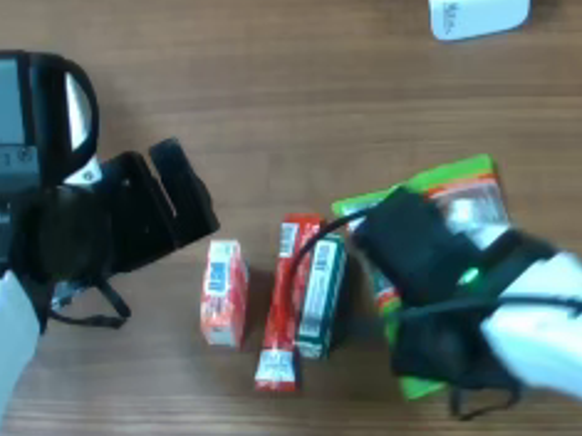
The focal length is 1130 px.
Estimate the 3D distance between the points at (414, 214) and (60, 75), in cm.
22.5
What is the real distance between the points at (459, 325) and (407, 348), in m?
0.17
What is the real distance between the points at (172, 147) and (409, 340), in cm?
21.9
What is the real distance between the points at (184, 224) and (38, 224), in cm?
18.5
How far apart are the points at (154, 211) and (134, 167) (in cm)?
3.0
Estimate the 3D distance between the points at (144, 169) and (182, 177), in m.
0.03
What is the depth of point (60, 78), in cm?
61.9
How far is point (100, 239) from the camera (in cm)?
66.4
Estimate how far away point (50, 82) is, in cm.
61.2
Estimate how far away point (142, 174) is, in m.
0.71
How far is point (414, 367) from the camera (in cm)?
82.2
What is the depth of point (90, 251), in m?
0.65
